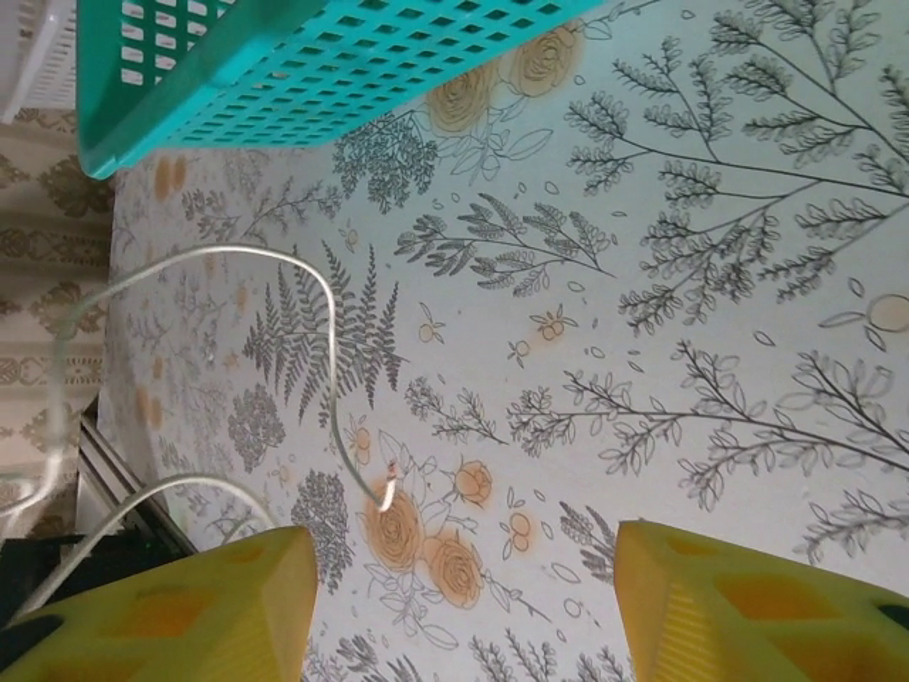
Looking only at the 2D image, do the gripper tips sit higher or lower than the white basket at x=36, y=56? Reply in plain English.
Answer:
In the 2D image, the gripper tips appear lower than the white basket at x=36, y=56.
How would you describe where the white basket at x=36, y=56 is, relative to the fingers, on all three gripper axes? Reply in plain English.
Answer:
You'd move 25.5 cm to the left, 8.7 cm up and 30.8 cm forward.
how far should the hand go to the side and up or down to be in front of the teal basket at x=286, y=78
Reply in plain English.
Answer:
5.8 cm to the left and 7.3 cm up in the tool frame.
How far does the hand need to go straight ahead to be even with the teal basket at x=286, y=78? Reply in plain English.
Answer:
The teal basket at x=286, y=78 is 13.5 cm ahead.
